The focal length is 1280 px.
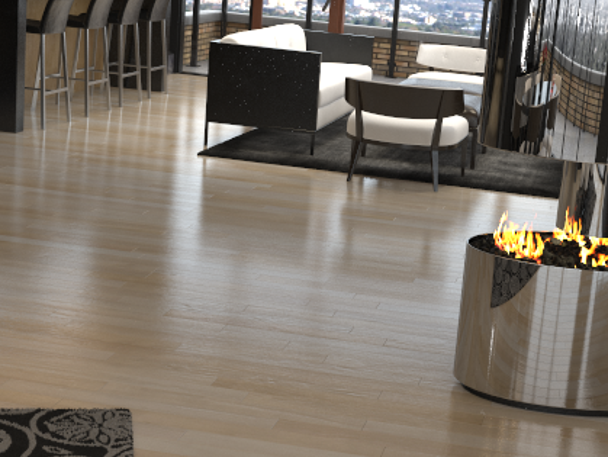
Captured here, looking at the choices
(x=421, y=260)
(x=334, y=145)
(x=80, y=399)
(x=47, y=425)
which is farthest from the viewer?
(x=334, y=145)

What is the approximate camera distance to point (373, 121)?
830 centimetres

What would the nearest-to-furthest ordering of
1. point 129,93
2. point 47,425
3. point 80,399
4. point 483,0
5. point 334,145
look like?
point 47,425, point 80,399, point 334,145, point 129,93, point 483,0

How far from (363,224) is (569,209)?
279 cm

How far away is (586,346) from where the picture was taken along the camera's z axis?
4.32 meters

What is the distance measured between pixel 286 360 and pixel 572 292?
1.13m

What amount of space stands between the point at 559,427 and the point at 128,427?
4.70ft

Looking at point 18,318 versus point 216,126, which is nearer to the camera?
point 18,318

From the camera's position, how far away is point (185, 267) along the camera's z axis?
597 centimetres

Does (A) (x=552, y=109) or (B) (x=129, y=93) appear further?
(B) (x=129, y=93)

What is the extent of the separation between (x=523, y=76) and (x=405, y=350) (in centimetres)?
130

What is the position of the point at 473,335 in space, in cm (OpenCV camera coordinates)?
(60, 38, 448)

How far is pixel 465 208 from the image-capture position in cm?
780

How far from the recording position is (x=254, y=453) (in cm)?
391

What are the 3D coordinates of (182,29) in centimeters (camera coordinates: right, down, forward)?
(-127, -208, 1356)

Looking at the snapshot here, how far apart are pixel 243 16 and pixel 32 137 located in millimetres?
4726

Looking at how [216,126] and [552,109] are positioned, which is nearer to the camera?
[552,109]

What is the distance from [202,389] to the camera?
4421 millimetres

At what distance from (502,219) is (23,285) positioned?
7.06ft

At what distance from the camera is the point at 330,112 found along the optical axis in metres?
9.51

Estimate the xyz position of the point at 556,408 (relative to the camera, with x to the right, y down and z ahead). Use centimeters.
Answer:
(88, 63, 441)

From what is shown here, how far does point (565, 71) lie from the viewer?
13.6 feet

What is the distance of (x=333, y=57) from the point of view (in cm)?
1098
